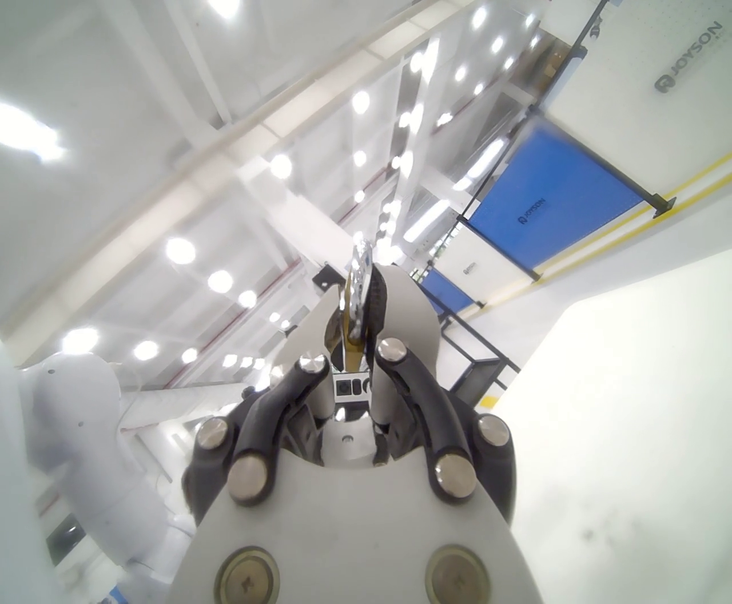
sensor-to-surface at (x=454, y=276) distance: 13.0 feet
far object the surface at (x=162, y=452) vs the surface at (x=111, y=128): the surface at (x=162, y=452)
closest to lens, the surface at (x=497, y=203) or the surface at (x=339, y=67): the surface at (x=497, y=203)
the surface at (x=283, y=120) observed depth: 10.0 feet
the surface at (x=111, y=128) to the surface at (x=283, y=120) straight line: 5.4 feet
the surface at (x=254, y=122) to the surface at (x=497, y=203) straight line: 9.2 feet
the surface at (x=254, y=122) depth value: 9.9 feet
